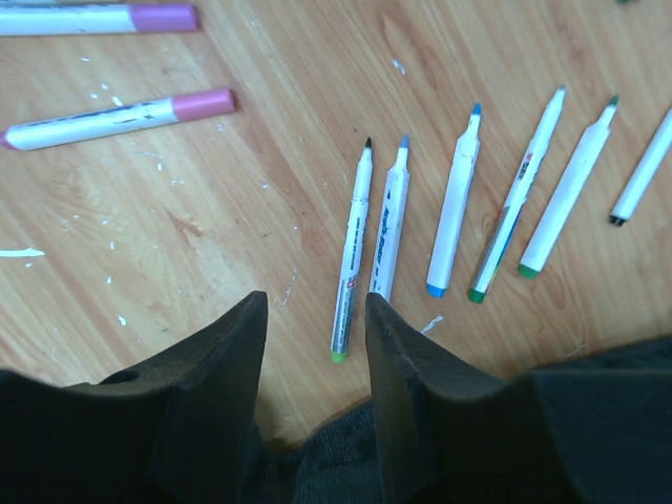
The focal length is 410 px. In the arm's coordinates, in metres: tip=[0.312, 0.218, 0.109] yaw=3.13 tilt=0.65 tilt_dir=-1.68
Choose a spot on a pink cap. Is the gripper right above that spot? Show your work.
Pink cap: at (164, 18)
Where the gripper would land: (310, 247)
Error right in the image ≈ -0.071 m
Error up in the image ≈ 0.120 m
Image right, in the arm's axes = (cos(yaw), sin(yaw)) = (cos(3.13), sin(3.13)) = (-1.000, 0.012)
Image up, in the arm's axes = (-sin(yaw), cos(yaw)) = (-0.012, -1.000)
Move = error right · image right + error up · image up = -0.071 · (-1.000, 0.012) + 0.120 · (-0.012, -1.000) = (0.070, -0.121) m
New position = tip + move = (0.312, 0.218) + (0.070, -0.121) = (0.382, 0.097) m
Distance to move = √(0.070² + (-0.121)²) = 0.140 m
Lined up (within 0.02 m)? 0.140 ≥ 0.02, so no
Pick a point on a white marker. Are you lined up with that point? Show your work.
White marker: at (593, 139)
Where the gripper would land: (310, 247)
Error right in the image ≈ 0.159 m
Error up in the image ≈ 0.063 m
Image right, in the arm's axes = (cos(yaw), sin(yaw)) = (cos(3.13), sin(3.13)) = (-1.000, 0.012)
Image up, in the arm's axes = (-sin(yaw), cos(yaw)) = (-0.012, -1.000)
Move = error right · image right + error up · image up = 0.159 · (-1.000, 0.012) + 0.063 · (-0.012, -1.000) = (-0.160, -0.061) m
New position = tip + move = (0.312, 0.218) + (-0.160, -0.061) = (0.152, 0.157) m
Distance to move = √((-0.160)² + (-0.061)²) = 0.171 m
Lined up (within 0.02 m)? 0.171 ≥ 0.02, so no
